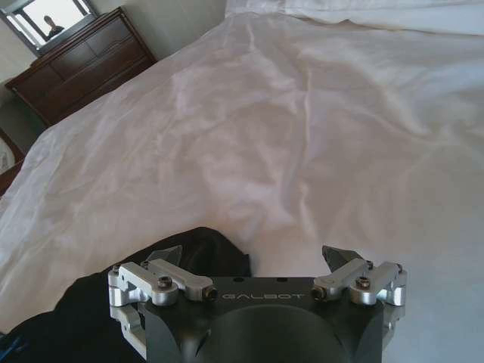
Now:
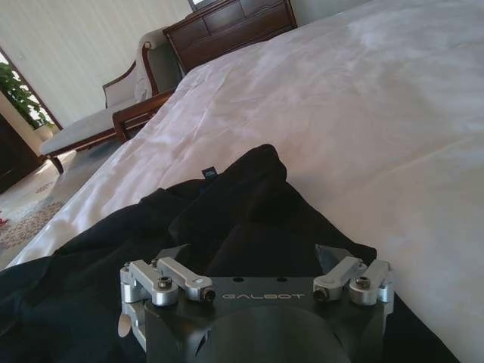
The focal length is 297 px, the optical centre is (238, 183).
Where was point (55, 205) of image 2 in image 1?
out of view
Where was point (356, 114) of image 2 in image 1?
[153, 210]
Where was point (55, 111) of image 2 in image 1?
out of view
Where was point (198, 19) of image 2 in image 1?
[44, 66]
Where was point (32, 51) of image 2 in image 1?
out of view
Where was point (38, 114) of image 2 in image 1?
out of view
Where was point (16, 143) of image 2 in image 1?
out of view
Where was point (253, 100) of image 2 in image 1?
[82, 189]
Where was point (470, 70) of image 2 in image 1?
[235, 148]
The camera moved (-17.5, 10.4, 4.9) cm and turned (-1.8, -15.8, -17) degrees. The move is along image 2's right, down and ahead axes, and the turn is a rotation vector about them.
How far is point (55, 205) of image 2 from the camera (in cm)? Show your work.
Match in image 1: out of view, so can't triangulate
Depth ≈ 260.1 cm
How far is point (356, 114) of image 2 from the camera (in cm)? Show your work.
Match in image 1: (153, 210)
Lens distortion: small
With the camera's turn undone = (153, 210) rotated by (1.8, 15.8, 17) degrees = (233, 187)
Parallax in x = 233 - 356 = -123 px
Pixels from centre = 233 - 238 = -5 px
Depth = (focal length · move right - pixels from centre · move ahead) / parallax = (297 · (-17.5) - (-5) · 4.9) / (-123) = (-5197.5 - (-24.5)) / (-123) = -5173 / (-123) = 42.1 cm
